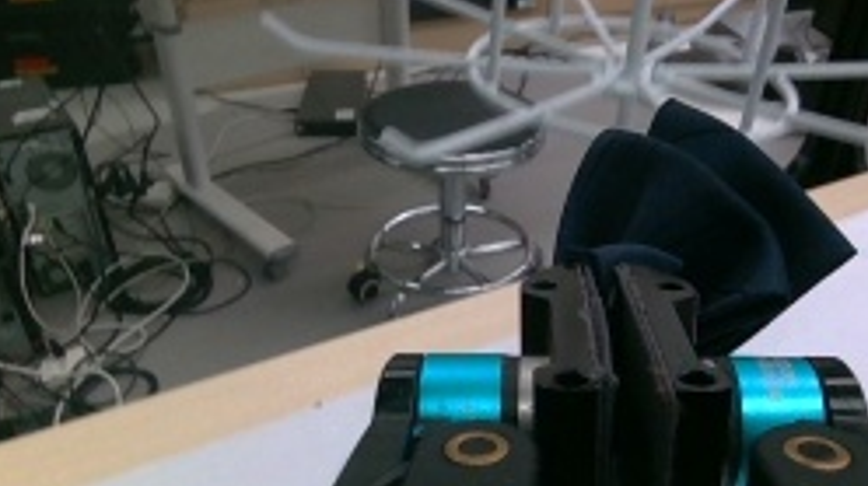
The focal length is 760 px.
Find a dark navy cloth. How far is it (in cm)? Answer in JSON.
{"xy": [684, 204], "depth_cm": 15.1}
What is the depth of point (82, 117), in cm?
218.0
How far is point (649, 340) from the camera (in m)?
0.090
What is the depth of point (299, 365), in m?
0.451
